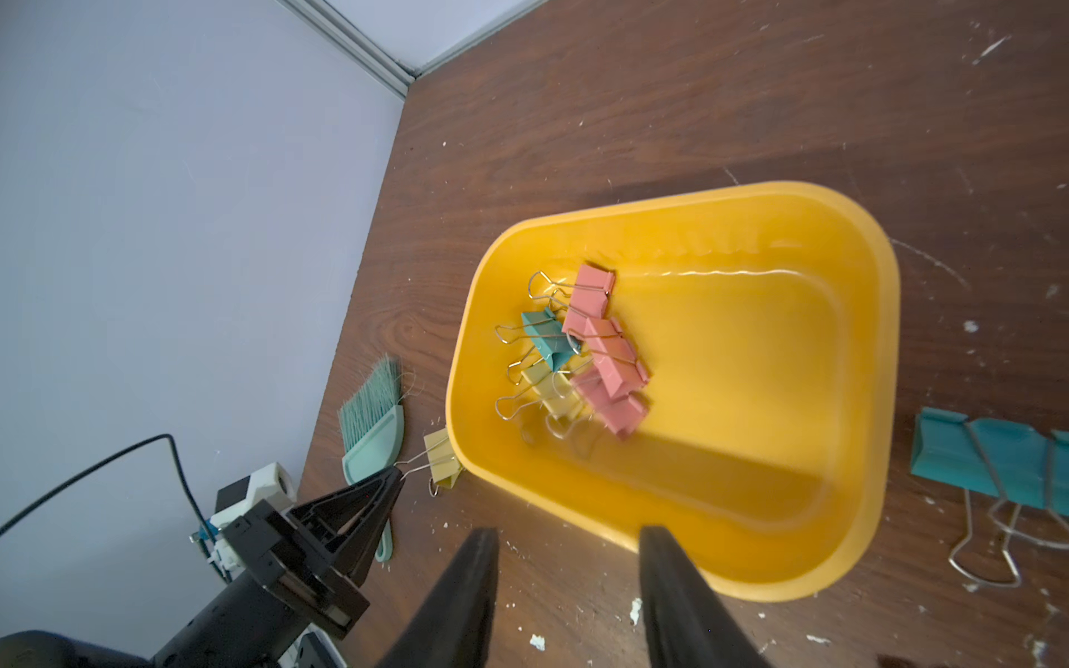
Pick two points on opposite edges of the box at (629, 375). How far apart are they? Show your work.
Actual size ≈ 25.2 cm
Edges: (453, 356), (894, 405)
Size in pixels = √((894 - 453)² + (405 - 356)²) = 444 px
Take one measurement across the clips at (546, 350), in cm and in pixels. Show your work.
Actual size ≈ 5.0 cm
Edges: (521, 320), (560, 367)
Size in pixels = √((560 - 521)² + (367 - 320)²) = 61 px
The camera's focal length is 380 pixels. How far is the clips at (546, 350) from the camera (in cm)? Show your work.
Depth = focal length · actual size / size in pixels = 380 · 5.0 / 61 = 31.1 cm
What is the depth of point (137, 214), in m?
0.443
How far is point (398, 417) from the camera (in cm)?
41.9
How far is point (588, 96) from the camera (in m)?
0.366
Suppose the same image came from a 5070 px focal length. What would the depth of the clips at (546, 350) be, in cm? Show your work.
Depth = focal length · actual size / size in pixels = 5070 · 5.0 / 61 = 415.6 cm
